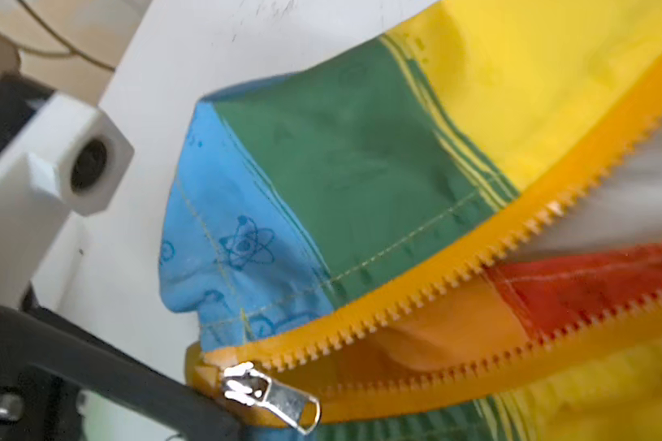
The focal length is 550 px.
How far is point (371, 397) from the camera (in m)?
0.157
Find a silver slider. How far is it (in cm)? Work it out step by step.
Pixel: (264, 390)
Endpoints: (222, 372), (319, 419)
Span in the image = √((319 − 222)² + (419 − 372)²) = 108 px
Actual span ≈ 3.0 cm
Depth = focal length × actual span ÷ span in the image = 550 × 3.0 ÷ 108 = 15.3 cm
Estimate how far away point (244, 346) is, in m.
0.154
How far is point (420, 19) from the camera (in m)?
0.154
